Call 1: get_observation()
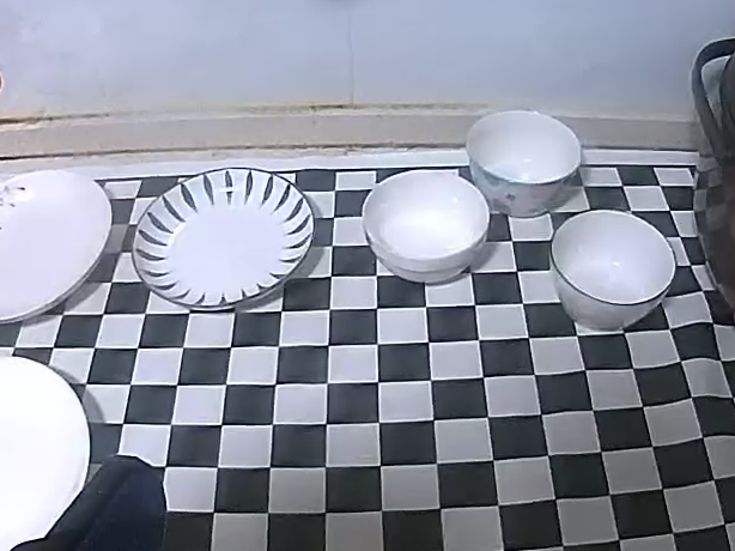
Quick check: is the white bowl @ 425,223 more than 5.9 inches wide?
No

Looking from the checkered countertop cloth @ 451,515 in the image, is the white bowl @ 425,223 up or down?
Up

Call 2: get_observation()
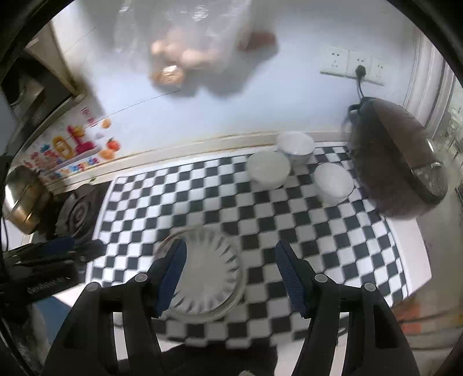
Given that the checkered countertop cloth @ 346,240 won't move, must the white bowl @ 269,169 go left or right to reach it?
Right

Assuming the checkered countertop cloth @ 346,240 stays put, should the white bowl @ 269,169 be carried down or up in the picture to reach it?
Down

